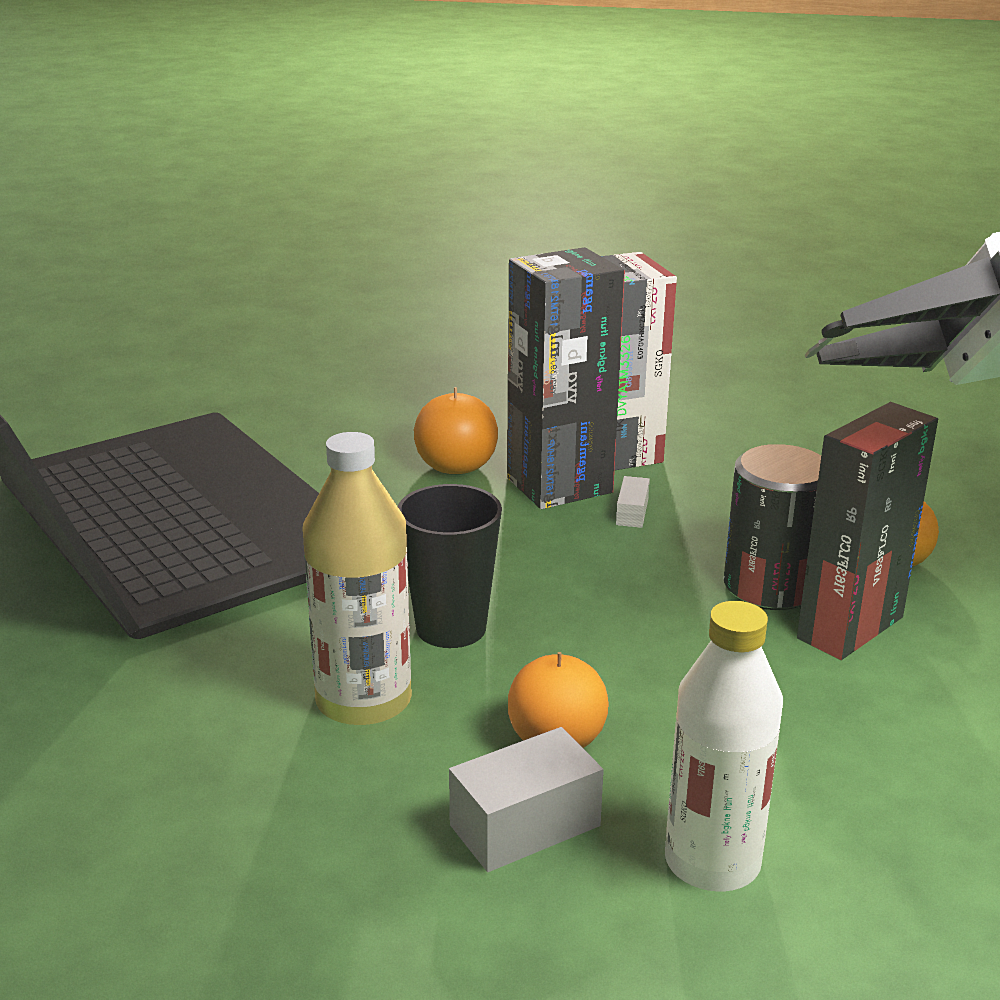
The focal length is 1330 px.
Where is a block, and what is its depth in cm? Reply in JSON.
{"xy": [632, 501], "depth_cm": 113.7}
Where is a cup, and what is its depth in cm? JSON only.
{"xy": [451, 561], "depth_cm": 93.6}
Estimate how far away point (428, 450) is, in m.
1.19
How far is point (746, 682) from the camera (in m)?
0.71
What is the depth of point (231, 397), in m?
1.38
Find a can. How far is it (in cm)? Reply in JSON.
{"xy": [771, 525], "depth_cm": 99.1}
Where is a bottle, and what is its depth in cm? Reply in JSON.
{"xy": [357, 590], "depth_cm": 85.0}
